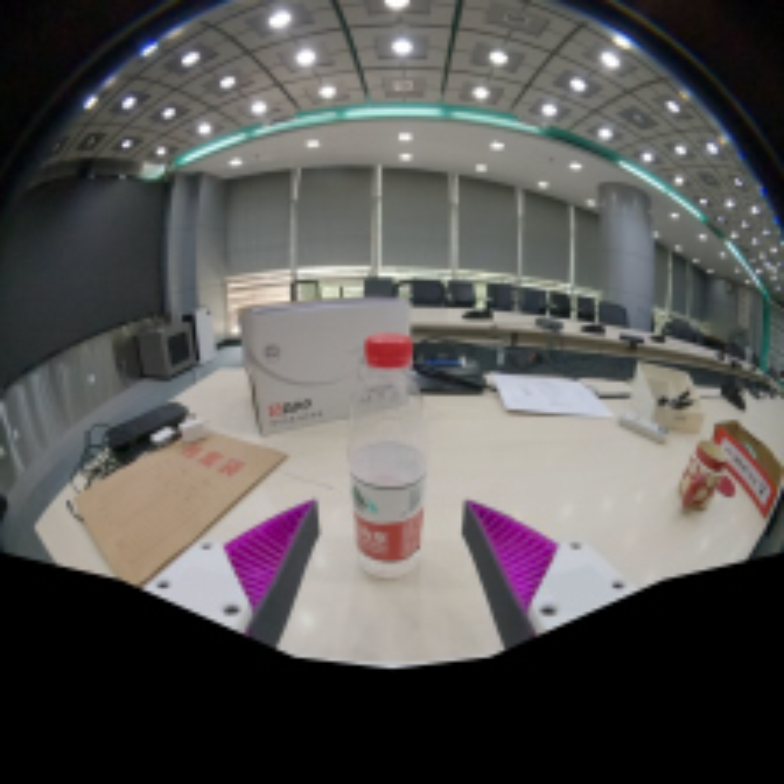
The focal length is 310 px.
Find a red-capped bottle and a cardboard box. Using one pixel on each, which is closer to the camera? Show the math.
Red-capped bottle: pixel (386, 439), depth ≈ 20.7 cm
Cardboard box: pixel (652, 383), depth ≈ 57.5 cm
Comparison: 20.7 < 57.5
Answer: red-capped bottle
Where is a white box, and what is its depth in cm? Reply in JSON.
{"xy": [299, 358], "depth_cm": 50.5}
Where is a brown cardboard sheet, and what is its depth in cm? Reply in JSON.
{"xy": [148, 491], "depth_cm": 32.5}
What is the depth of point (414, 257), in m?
4.845
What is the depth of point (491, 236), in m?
4.822
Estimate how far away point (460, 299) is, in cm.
478.4
